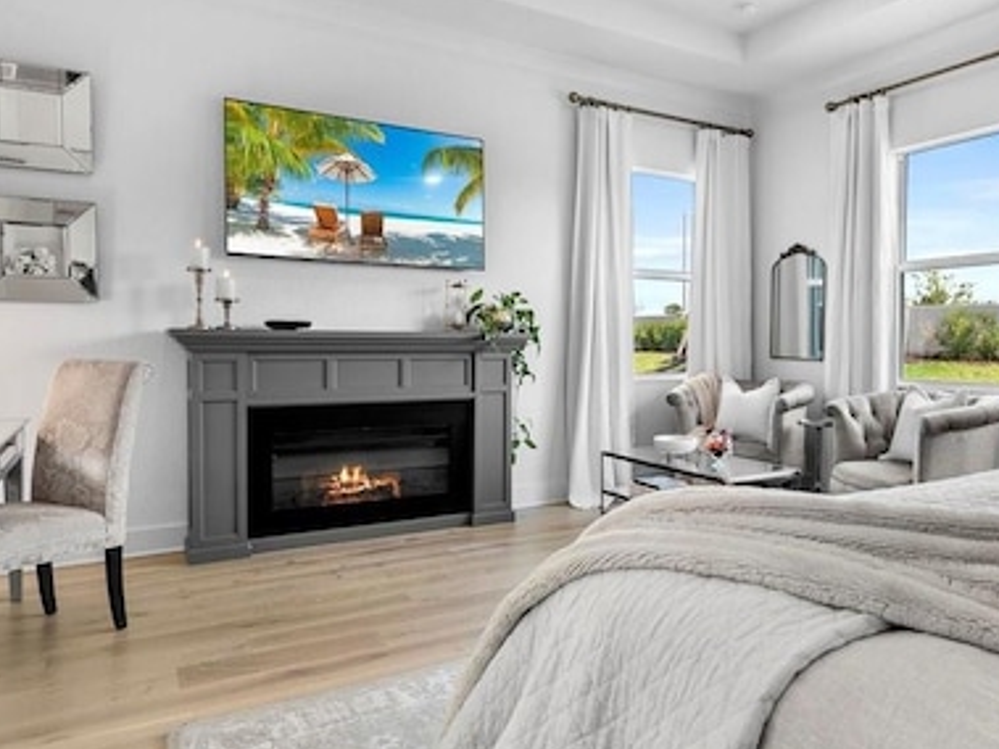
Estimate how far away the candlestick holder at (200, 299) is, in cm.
394.9
